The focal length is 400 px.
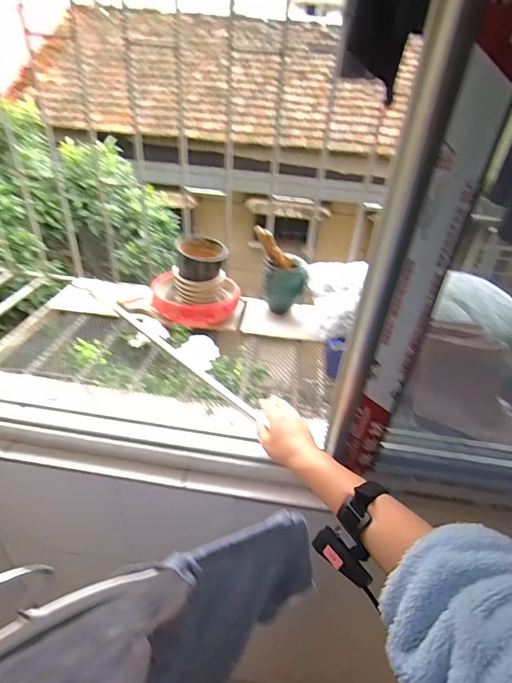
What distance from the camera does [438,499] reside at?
58.3cm

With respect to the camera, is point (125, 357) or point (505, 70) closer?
point (505, 70)

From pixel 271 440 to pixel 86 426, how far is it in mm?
358

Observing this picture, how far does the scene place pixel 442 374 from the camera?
745mm

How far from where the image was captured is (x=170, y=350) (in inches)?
34.44

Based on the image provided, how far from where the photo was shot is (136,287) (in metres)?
1.179

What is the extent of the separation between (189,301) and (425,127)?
2.475 ft

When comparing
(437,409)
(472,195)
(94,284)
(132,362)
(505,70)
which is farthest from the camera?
(94,284)

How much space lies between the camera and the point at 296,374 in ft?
2.900

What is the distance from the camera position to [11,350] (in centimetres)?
90.7

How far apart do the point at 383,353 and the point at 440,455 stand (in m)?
0.254

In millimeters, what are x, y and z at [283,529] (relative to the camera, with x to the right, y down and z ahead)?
(22, 154, 324)

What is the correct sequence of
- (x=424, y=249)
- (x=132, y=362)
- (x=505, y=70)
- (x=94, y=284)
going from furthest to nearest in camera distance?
(x=94, y=284)
(x=132, y=362)
(x=424, y=249)
(x=505, y=70)

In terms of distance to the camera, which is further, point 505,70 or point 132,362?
point 132,362

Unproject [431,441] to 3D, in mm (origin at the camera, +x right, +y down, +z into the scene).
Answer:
(271, 155, 610)

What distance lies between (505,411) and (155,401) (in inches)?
25.85

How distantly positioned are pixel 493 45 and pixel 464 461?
1.714 feet

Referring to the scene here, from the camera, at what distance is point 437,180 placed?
343 mm

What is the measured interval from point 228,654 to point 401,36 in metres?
0.622

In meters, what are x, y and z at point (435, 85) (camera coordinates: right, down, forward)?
(0.147, -0.210, 0.325)

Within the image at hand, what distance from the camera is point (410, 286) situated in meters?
0.400

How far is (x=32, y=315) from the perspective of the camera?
39.44 inches

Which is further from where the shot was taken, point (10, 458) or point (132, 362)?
point (132, 362)
